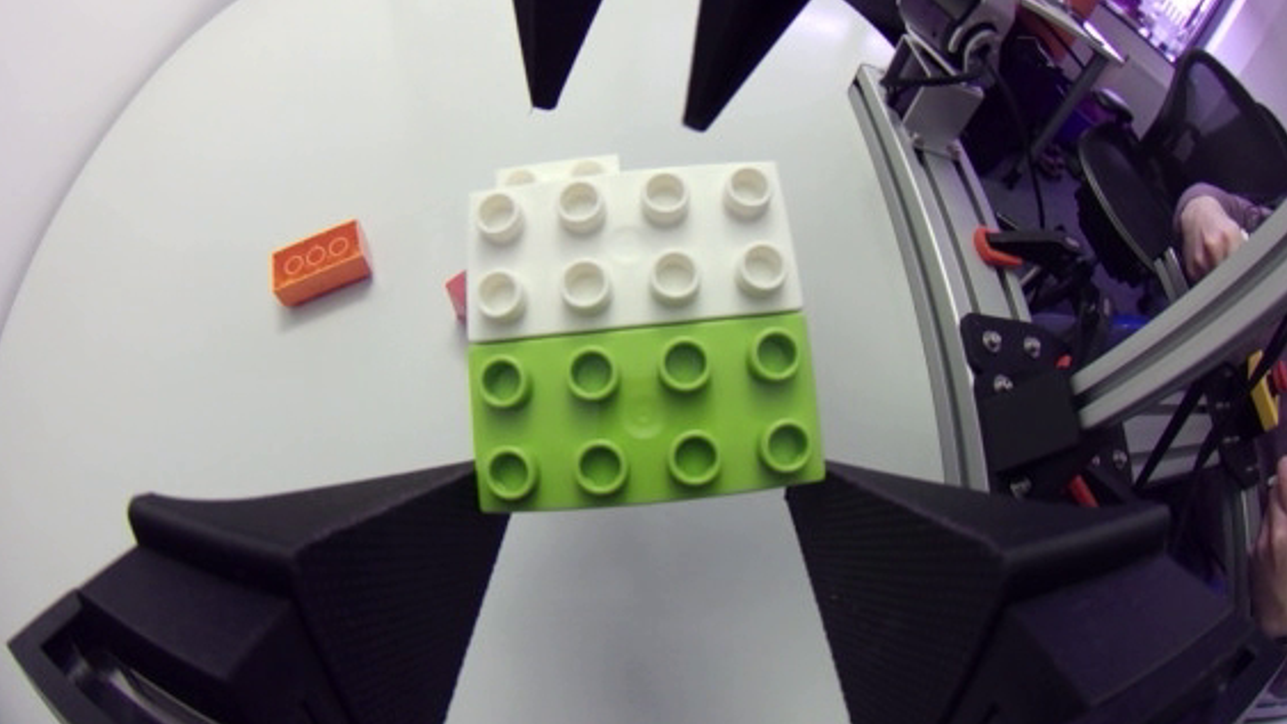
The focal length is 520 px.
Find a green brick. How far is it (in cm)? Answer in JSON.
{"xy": [606, 400], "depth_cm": 9.8}
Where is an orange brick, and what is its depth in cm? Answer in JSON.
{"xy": [321, 263], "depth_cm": 26.4}
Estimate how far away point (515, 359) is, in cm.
9.7
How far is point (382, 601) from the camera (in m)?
0.06
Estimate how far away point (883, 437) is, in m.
0.28
